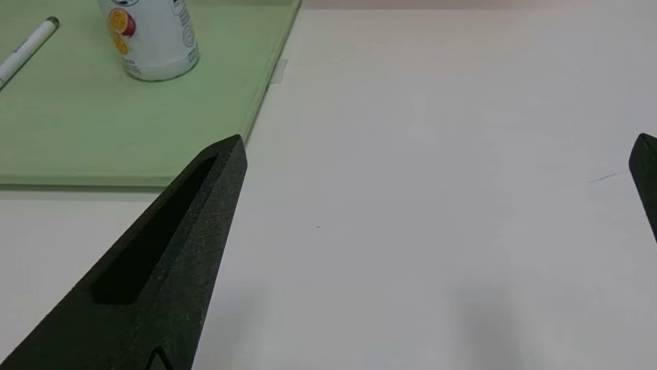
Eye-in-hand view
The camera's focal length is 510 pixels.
<question>I'm trying to figure out if the spot at pixel (161, 183) or the spot at pixel (503, 363) is closer to the camera. Which?</question>
<answer>the spot at pixel (503, 363)</answer>
<question>Is the spot at pixel (127, 269) farther from the camera than the spot at pixel (630, 0), or is it the other way around?</question>
<answer>the spot at pixel (630, 0)</answer>
<question>Find the distance between the spot at pixel (648, 106) and the camera. In centimeters, please. Round it. Write numbers in words.</question>
<answer>thirty centimetres</answer>
<question>Check whether the distance from the camera to the spot at pixel (512, 107) is below 10 centimetres.</question>
<answer>no</answer>
<question>What's the depth to the spot at pixel (422, 179)? In centimeters, please. Round it. Write numbers in words.</question>
<answer>twenty-seven centimetres</answer>
<question>distance from the spot at pixel (630, 0) to the spot at pixel (127, 269)? In centimeters, please. Round it. Write numbers in words.</question>
<answer>forty-seven centimetres</answer>
<question>How far do you reckon the spot at pixel (422, 179) is from the spot at pixel (503, 363)? In centimeters, please. Round it. Write numbers in words.</question>
<answer>eleven centimetres</answer>
